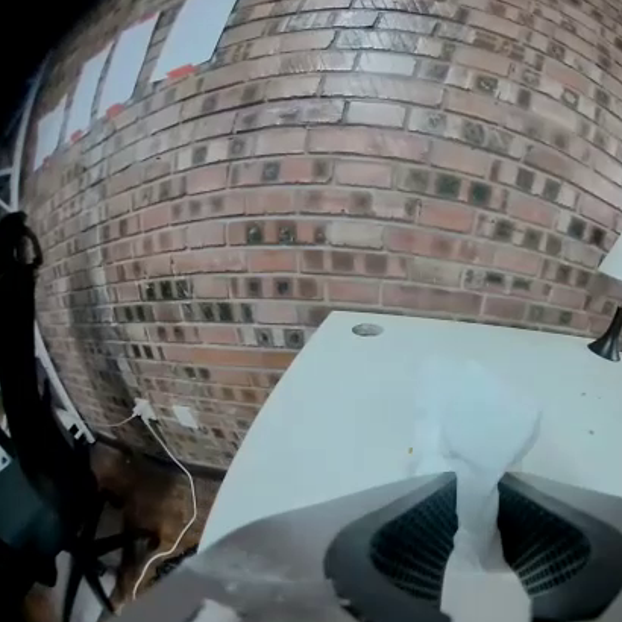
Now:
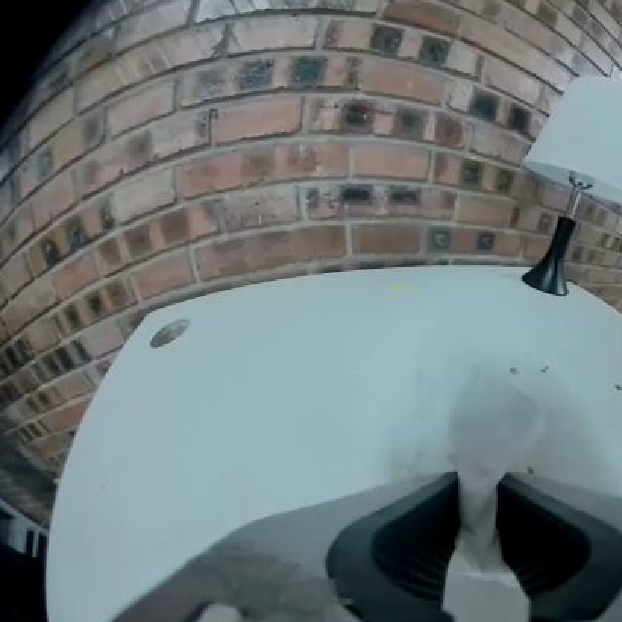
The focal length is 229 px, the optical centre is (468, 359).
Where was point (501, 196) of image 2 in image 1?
[580, 289]
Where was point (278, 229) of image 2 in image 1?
[443, 289]
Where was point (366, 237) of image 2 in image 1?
[493, 305]
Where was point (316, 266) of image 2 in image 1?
[459, 316]
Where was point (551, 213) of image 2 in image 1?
[613, 301]
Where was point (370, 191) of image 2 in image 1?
[503, 278]
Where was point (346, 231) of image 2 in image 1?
[483, 299]
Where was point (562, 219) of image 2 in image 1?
[619, 308]
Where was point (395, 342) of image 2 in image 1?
[521, 370]
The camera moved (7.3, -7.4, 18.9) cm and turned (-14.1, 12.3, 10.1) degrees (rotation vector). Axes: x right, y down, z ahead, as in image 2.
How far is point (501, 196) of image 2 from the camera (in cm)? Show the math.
Match in image 1: (580, 289)
Lens distortion: too large to triangulate
Estimated depth ≈ 38.1 cm
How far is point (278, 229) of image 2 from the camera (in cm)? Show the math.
Match in image 1: (443, 289)
Lens distortion: too large to triangulate
Estimated depth ≈ 24.4 cm
